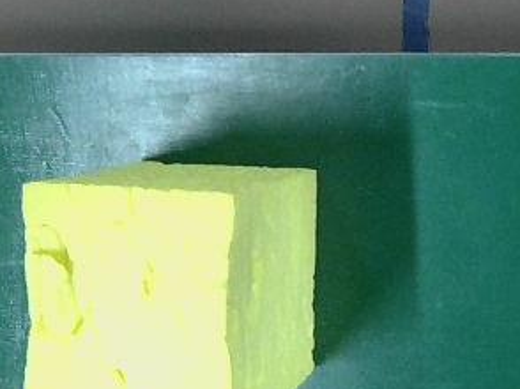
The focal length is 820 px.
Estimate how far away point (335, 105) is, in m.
0.247
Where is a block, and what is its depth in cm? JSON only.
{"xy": [170, 271], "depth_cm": 20.5}
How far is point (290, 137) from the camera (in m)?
0.251
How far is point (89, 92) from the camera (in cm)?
26.7
